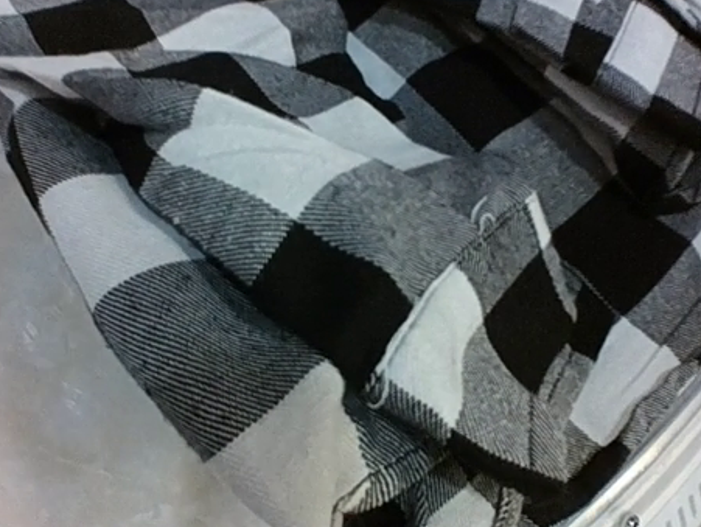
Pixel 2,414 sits sixteen centimetres from the camera.
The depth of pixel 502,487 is eleven centimetres.
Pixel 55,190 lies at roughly eleven centimetres from the camera.
